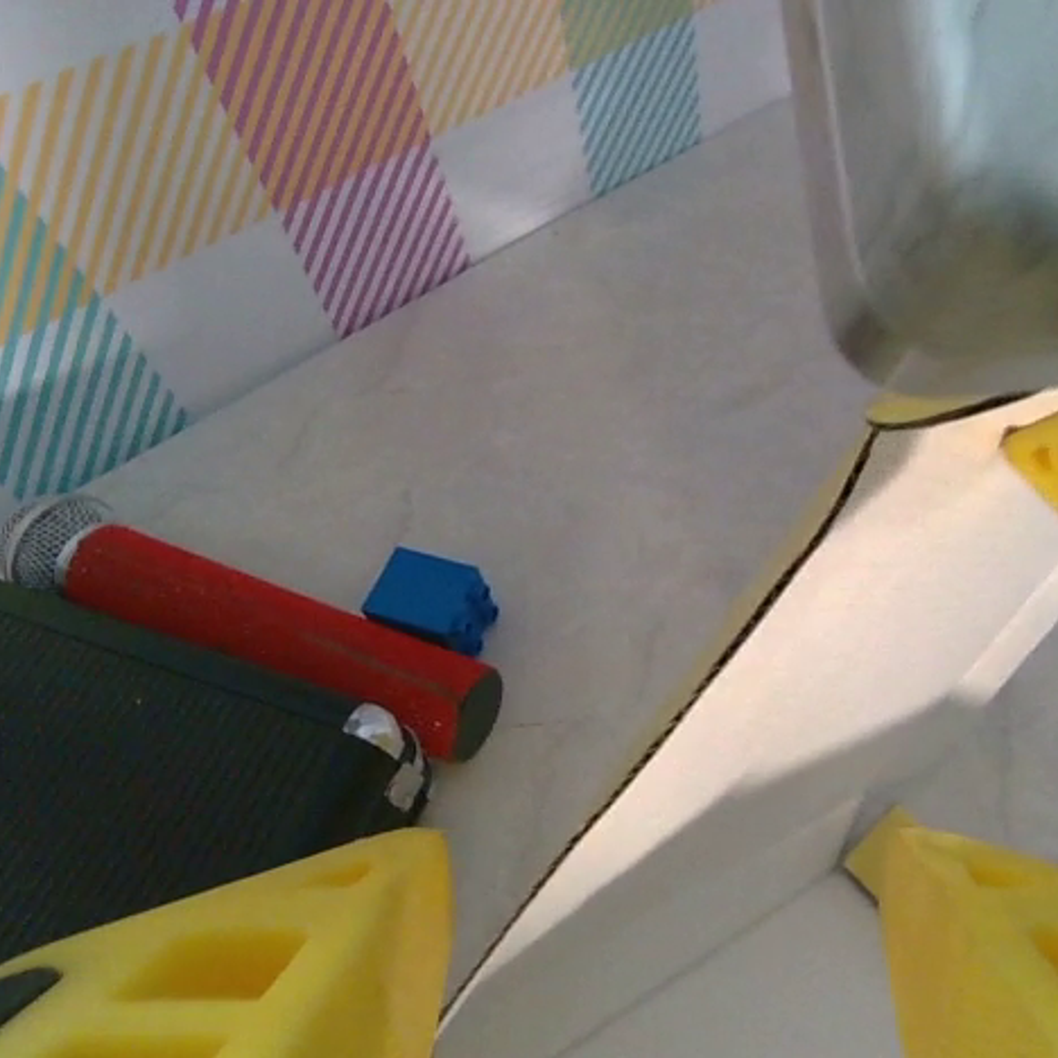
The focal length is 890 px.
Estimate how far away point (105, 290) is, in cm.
39.8
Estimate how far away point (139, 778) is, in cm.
28.0
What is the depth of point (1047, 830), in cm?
31.4
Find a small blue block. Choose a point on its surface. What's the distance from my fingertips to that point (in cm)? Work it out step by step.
Where the fingertips would meet: pixel (668, 881), depth ≈ 9.3 cm
Small blue block: pixel (430, 597), depth ≈ 35.1 cm
Ahead = object depth - fingertip depth = 35.1 - 9.3 = 25.8 cm
Right of the fingertips ≈ -9.2 cm
Down from the fingertips ≈ -1.4 cm
Straight-line distance = √(ahead² + right² + down²) = √(25.8² + (-9.2)² + (-1.4)²) = 27.4 cm
